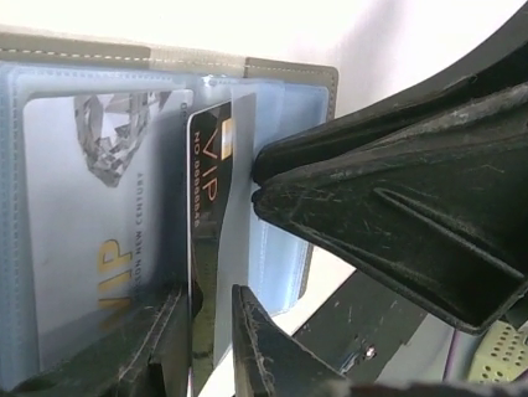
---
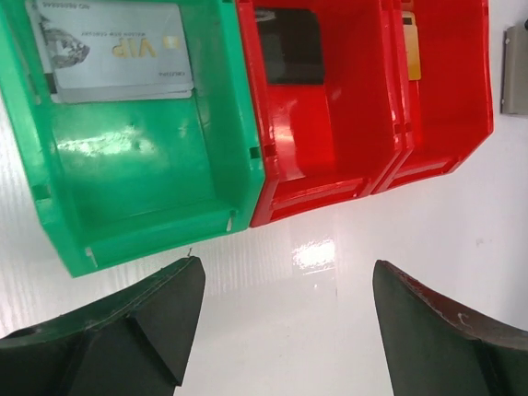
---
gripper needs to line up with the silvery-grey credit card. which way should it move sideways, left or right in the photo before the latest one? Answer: Left.
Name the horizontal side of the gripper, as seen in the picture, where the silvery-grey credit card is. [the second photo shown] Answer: Left.
